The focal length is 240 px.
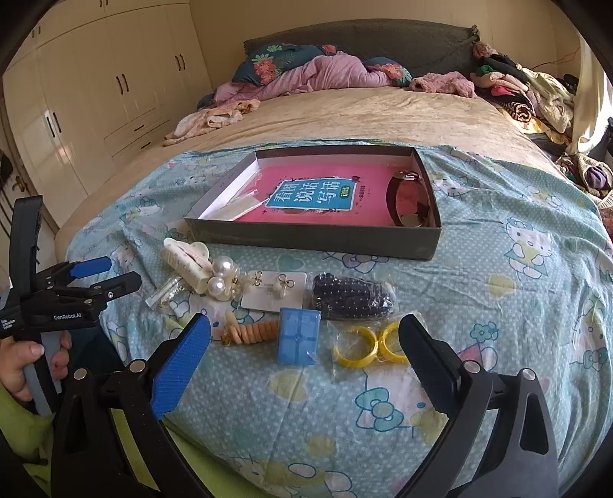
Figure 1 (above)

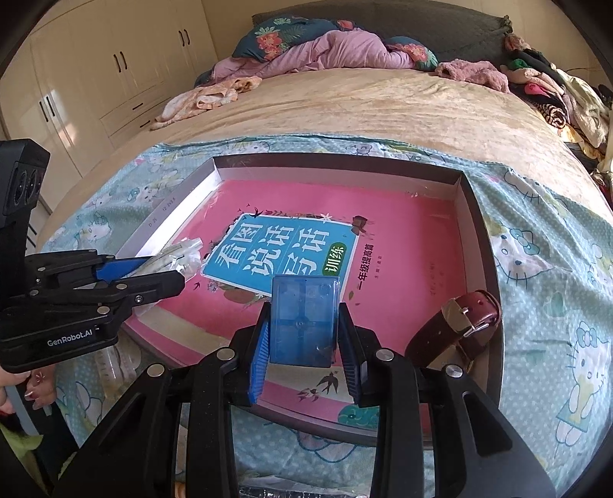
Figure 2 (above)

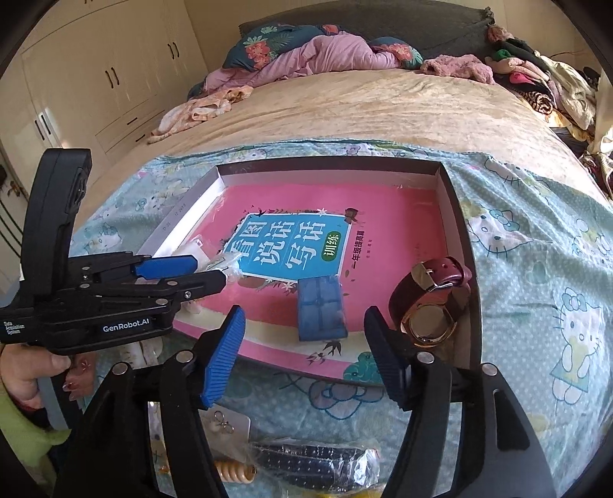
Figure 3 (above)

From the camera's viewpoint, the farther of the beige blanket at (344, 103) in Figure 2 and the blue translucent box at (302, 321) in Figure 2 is the beige blanket.
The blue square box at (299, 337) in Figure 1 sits 17 centimeters from the camera.
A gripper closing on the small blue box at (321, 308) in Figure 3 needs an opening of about 3 centimeters.
